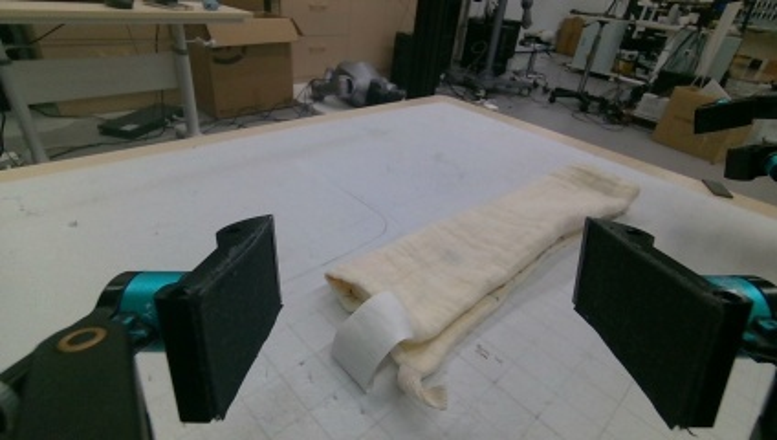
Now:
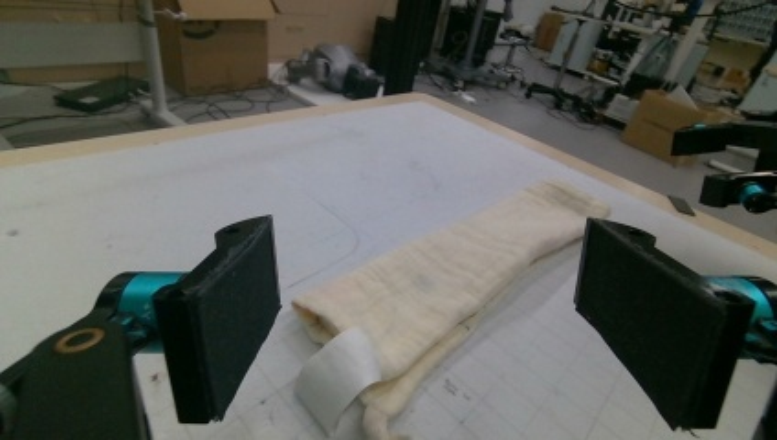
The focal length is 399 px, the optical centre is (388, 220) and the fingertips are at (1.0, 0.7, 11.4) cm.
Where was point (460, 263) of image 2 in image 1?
[487, 238]
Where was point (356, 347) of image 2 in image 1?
[388, 307]
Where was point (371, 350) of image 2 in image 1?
[402, 311]
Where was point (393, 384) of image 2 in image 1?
[425, 346]
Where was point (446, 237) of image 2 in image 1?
[472, 217]
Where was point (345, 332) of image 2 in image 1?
[377, 295]
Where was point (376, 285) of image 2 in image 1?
[405, 259]
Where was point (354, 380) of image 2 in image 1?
[387, 336]
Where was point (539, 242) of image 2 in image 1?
[566, 218]
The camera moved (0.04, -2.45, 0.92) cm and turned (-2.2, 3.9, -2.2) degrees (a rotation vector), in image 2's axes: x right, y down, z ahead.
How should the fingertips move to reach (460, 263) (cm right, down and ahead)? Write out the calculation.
Match in image 1: (487, 238)
Lens distortion: small
Without the rotation = (487, 238) rotated by (2.2, -3.9, 2.2) degrees = (458, 226)
Shift in y = 226 - 263 = -37 px
Pixels from centre = 226 - 220 = 6 px
Depth = (focal length * move down - pixels from centre * move ahead) / shift = (399 * (-2.45) - 6 * 0.92) / (-37) = (-977.55 - 5.52) / (-37) = -983.07 / (-37) = 26.6 cm
Right of the camera = (x - centre x) * depth / focal length = (460 - 388) * 26.6 / 399 = 4.8 cm
Down from the camera = (y - centre y) * depth / focal length = (263 - 220) * 26.6 / 399 = 2.9 cm
From the fingertips = (right, down, depth) - fingertips = (4.8, 2.9, 26.6) - (1.0, 0.7, 11.4) = (3.8, 2.2, 15.2) cm
Between the fingers? no
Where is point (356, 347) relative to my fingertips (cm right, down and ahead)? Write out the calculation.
Match in image 1: (388, 307)
Lens distortion: small
Without the rotation = (388, 307) rotated by (2.2, -3.9, 2.2) degrees = (358, 291)
Shift in y = 291 - 347 = -56 px
Pixels from centre = 291 - 220 = 71 px
Depth = (focal length * move down - pixels from centre * move ahead) / shift = (399 * (-2.45) - 71 * 0.92) / (-56) = (-977.55 - 65.32) / (-56) = -1042.87 / (-56) = 18.6 cm
Right of the camera = (x - centre x) * depth / focal length = (356 - 388) * 18.6 / 399 = -1.5 cm
Down from the camera = (y - centre y) * depth / focal length = (347 - 220) * 18.6 / 399 = 5.9 cm
From the fingertips = (right, down, depth) - fingertips = (-1.5, 5.9, 18.6) - (1.0, 0.7, 11.4) = (-2.5, 5.2, 7.2) cm
Between the fingers? no
